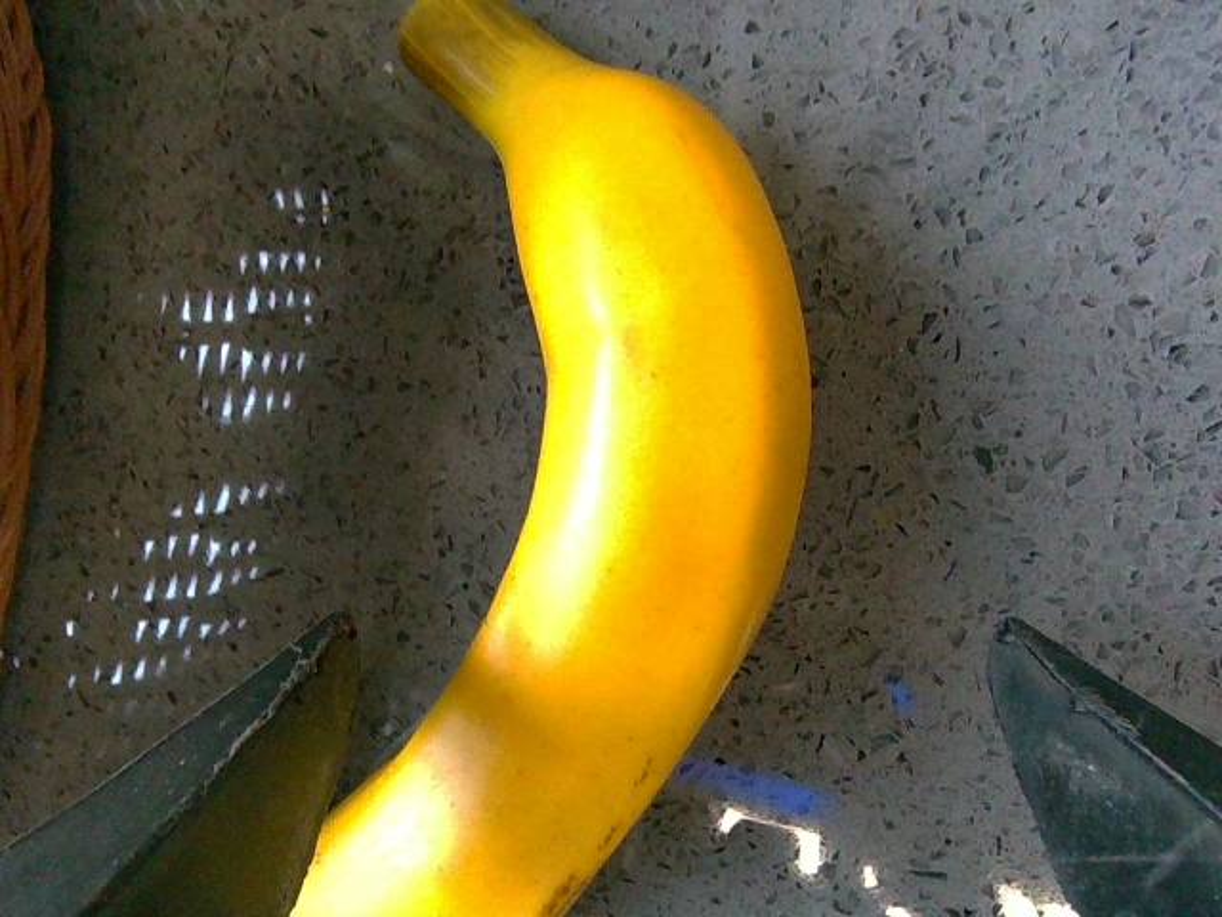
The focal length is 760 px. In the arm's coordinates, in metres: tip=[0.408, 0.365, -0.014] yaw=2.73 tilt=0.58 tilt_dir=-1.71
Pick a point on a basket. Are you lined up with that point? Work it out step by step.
Basket: at (14, 390)
Where the gripper would land: (670, 638)
Error right in the picture ≈ -0.117 m
Error up in the picture ≈ 0.035 m
Picture right, in the arm's axes = (cos(yaw), sin(yaw)) = (cos(2.73), sin(2.73)) = (-0.916, 0.400)
Picture up, in the arm's axes = (-sin(yaw), cos(yaw)) = (-0.400, -0.916)
Move = error right * picture right + error up * picture up = -0.117 * (-0.916, 0.400) + 0.035 * (-0.400, -0.916) = (0.093, -0.079) m
New position = tip + move = (0.408, 0.365) + (0.093, -0.079) = (0.501, 0.286) m
Distance to move = sqrt(0.093^2 + (-0.079)^2) = 0.122 m
Lined up (within 0.02 m)? 0.122 >= 0.02, so no
